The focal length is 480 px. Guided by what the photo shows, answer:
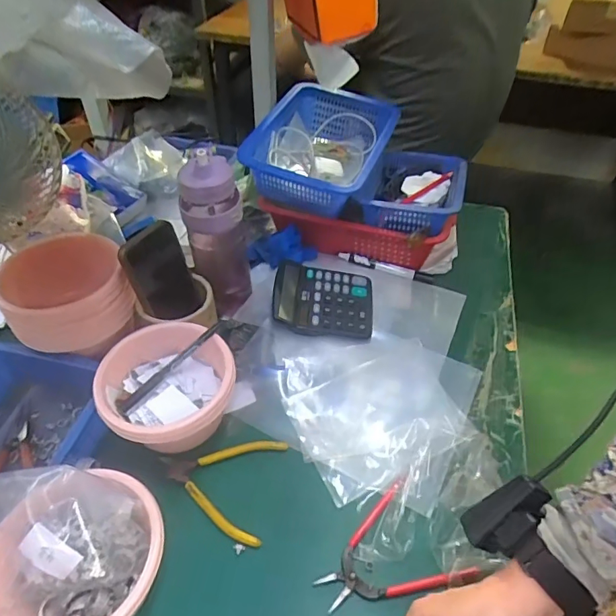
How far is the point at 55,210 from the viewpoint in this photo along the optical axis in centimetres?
74.8

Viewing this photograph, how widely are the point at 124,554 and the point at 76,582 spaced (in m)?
0.05

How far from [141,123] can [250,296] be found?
2.02 metres

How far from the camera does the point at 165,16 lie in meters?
1.93

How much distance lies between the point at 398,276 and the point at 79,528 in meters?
0.57

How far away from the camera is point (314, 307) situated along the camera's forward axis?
71.0 cm

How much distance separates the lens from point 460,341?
71.0 centimetres

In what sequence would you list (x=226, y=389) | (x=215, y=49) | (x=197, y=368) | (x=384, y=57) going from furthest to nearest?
(x=215, y=49)
(x=384, y=57)
(x=197, y=368)
(x=226, y=389)

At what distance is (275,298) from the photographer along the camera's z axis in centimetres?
68.1

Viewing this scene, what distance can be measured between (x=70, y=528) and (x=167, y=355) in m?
0.22

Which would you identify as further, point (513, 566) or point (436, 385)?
point (436, 385)

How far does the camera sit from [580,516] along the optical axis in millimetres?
337

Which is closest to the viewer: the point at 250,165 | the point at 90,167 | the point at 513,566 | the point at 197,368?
the point at 513,566

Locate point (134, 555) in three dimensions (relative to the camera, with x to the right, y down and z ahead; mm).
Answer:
(-165, 235, 455)

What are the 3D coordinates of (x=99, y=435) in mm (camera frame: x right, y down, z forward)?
(-247, 151, 570)

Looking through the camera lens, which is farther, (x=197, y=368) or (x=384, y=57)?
(x=384, y=57)

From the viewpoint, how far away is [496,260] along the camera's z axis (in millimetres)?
855

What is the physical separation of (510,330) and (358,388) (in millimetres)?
262

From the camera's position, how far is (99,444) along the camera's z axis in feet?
1.85

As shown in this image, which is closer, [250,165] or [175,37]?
[250,165]

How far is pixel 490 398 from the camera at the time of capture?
25.18 inches

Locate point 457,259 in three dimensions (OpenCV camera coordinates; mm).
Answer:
(259, -83, 833)

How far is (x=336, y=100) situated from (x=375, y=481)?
0.66 meters
